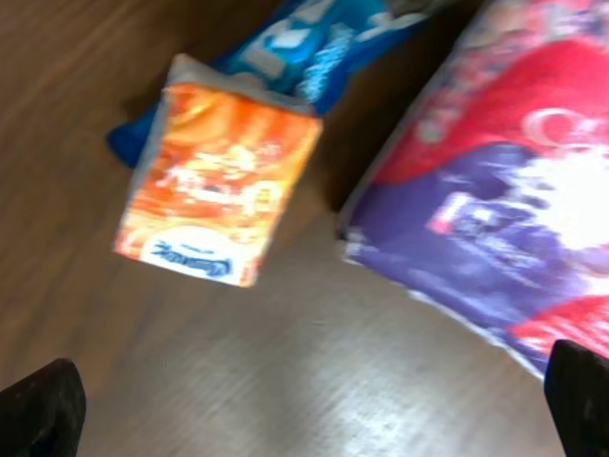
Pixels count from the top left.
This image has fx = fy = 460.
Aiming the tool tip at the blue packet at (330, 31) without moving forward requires 1.0 cm to the right and 6.5 cm up.
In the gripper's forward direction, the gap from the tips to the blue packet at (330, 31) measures 11.6 cm.
